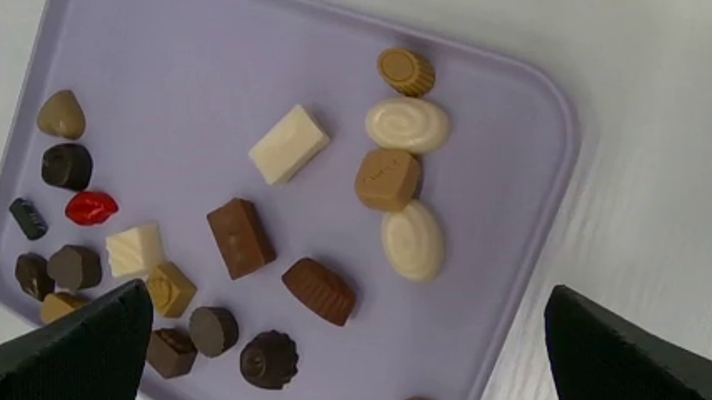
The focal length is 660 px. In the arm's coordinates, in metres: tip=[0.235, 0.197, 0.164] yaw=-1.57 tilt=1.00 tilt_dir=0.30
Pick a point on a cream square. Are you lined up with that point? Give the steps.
Cream square: at (297, 139)
Spot straight below the gripper: (490, 281)
Error right in the picture ≈ -0.086 m
Error up in the picture ≈ 0.065 m
Picture right, in the arm's axes = (cos(yaw), sin(yaw)) = (cos(-1.57), sin(-1.57)) = (0.001, -1.000)
Picture up, in the arm's axes = (-sin(yaw), cos(yaw)) = (1.000, 0.001)
Move = error right × picture right + error up × picture up = -0.086 × (0.001, -1.000) + 0.065 × (1.000, 0.001) = (0.065, 0.086) m
Target = tip + move = (0.235, 0.197) + (0.065, 0.086) = (0.300, 0.283) m
Length of the move = √(0.065² + 0.086²) = 0.108 m
Lined up (within 0.02 m)? 0.108 ≥ 0.02, so no
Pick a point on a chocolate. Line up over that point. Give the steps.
Chocolate: at (245, 247)
Spot straight below the gripper: (490, 281)
Error right in the picture ≈ -0.114 m
Error up in the picture ≈ 0.014 m
Picture right, in the arm's axes = (cos(yaw), sin(yaw)) = (cos(-1.57), sin(-1.57)) = (0.001, -1.000)
Picture up, in the arm's axes = (-sin(yaw), cos(yaw)) = (1.000, 0.001)
Move = error right × picture right + error up × picture up = -0.114 × (0.001, -1.000) + 0.014 × (1.000, 0.001) = (0.014, 0.114) m
Target = tip + move = (0.235, 0.197) + (0.014, 0.114) = (0.249, 0.311) m
Length of the move = √(0.014² + 0.114²) = 0.115 m
Already lined up (within 0.02 m)? 0.115 ≥ 0.02, so no
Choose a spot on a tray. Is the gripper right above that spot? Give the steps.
Tray: at (182, 59)
Spot straight below the gripper: (490, 281)
Error right in the picture ≈ -0.164 m
Error up in the picture ≈ 0.116 m
Picture right, in the arm's axes = (cos(yaw), sin(yaw)) = (cos(-1.57), sin(-1.57)) = (0.001, -1.000)
Picture up, in the arm's axes = (-sin(yaw), cos(yaw)) = (1.000, 0.001)
Move = error right × picture right + error up × picture up = -0.164 × (0.001, -1.000) + 0.116 × (1.000, 0.001) = (0.116, 0.164) m
Target = tip + move = (0.235, 0.197) + (0.116, 0.164) = (0.351, 0.361) m
Length of the move = √(0.116² + 0.164²) = 0.201 m
Lined up (within 0.02 m)? 0.201 ≥ 0.02, so no
